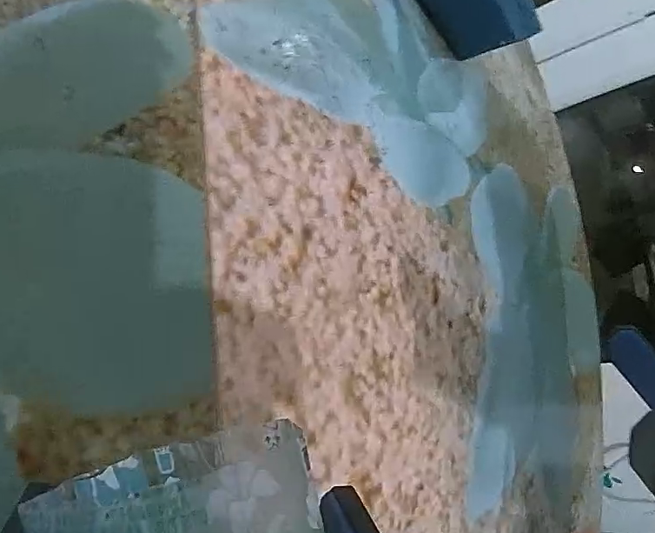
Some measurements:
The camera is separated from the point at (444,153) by 0.255 meters.
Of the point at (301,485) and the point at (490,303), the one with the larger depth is the point at (490,303).
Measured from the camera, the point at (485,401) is 0.234 meters away.
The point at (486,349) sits 0.242 meters from the camera.
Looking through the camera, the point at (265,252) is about 0.164 meters away.
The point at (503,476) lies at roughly 0.236 meters from the camera.
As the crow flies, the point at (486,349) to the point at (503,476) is 0.063 meters.
